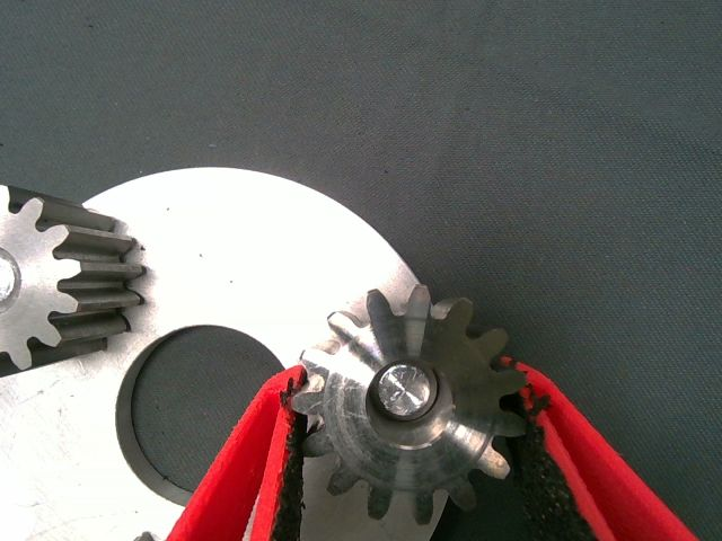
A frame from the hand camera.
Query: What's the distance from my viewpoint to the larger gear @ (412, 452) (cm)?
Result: roughly 7.5cm
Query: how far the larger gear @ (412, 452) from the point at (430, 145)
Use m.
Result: roughly 0.087m
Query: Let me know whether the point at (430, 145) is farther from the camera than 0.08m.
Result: yes
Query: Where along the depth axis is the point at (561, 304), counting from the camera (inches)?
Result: roughly 5.0in
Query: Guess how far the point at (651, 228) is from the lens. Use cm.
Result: roughly 12.9cm
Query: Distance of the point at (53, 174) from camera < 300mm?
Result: yes
